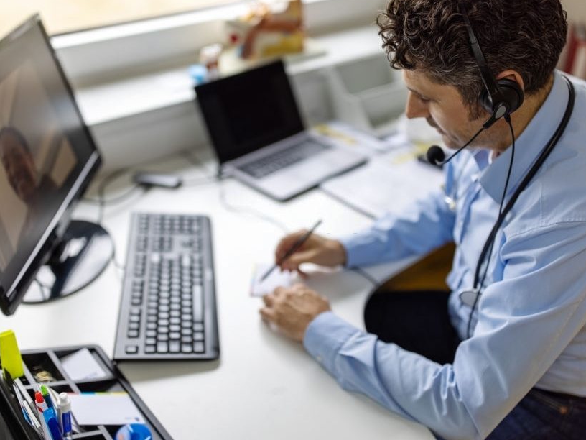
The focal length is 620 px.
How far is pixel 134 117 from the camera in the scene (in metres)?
1.57

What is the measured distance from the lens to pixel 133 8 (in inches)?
73.1

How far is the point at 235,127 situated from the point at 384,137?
443 millimetres

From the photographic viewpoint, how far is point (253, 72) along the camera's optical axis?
1625 mm

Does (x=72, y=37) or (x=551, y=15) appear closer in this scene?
(x=551, y=15)

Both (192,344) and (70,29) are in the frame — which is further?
(70,29)

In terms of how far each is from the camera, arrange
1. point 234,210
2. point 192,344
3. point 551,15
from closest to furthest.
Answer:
1. point 551,15
2. point 192,344
3. point 234,210

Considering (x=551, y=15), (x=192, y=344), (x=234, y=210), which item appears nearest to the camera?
(x=551, y=15)

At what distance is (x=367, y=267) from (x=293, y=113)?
572 millimetres

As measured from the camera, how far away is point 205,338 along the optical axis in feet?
3.55

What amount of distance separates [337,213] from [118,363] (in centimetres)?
63

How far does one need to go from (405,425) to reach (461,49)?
22.6 inches

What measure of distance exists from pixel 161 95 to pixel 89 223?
0.44 metres

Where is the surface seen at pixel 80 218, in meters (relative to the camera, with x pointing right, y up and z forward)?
(-0.48, 0.00, 1.41)

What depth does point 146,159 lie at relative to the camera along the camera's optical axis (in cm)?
166

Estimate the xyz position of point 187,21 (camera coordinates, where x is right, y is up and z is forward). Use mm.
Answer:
(-306, 575, 1785)

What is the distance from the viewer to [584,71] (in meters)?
1.87

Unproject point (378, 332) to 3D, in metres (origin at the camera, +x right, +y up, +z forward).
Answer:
(0.19, -0.25, 1.39)

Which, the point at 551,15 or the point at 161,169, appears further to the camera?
the point at 161,169

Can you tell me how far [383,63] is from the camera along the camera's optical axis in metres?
1.94

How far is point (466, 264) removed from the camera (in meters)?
1.21

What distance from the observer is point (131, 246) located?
50.0 inches

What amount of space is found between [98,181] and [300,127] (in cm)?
56
